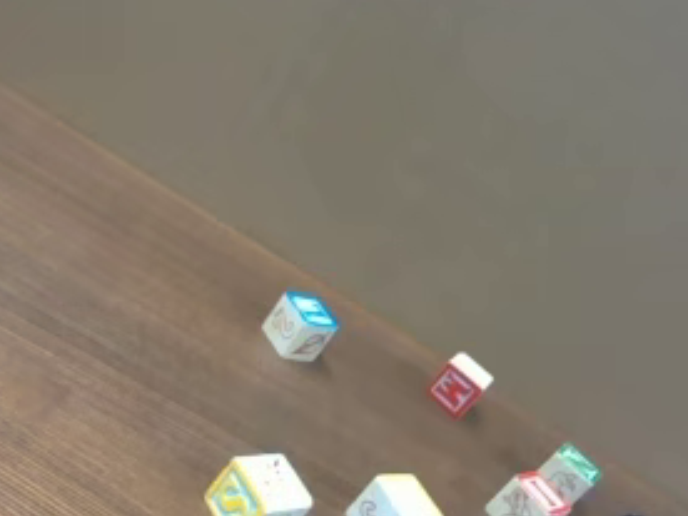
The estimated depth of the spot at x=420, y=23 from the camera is 0.567 m.
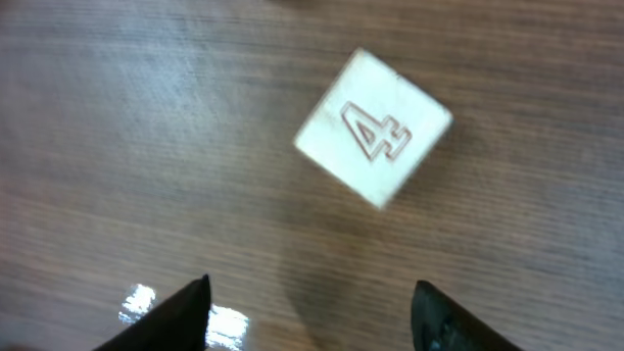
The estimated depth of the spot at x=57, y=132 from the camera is 0.135 m.
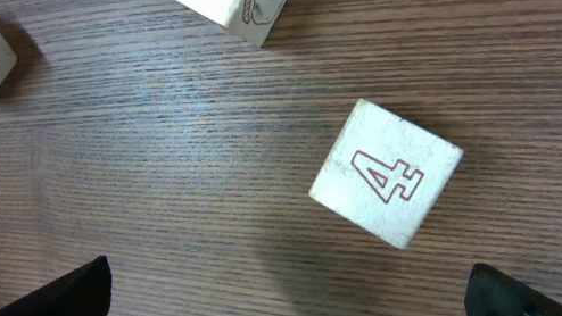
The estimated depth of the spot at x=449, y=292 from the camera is 0.122 m.
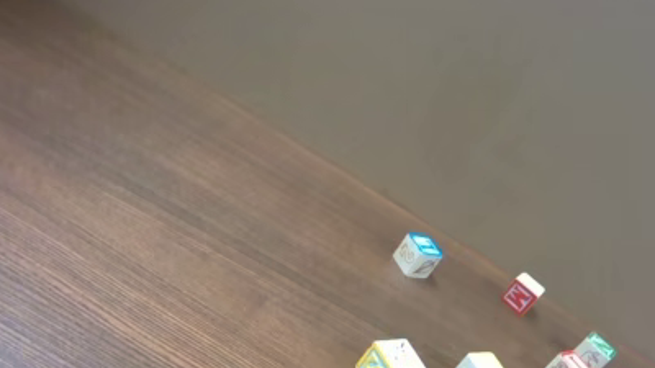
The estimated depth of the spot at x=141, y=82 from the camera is 0.576 m.
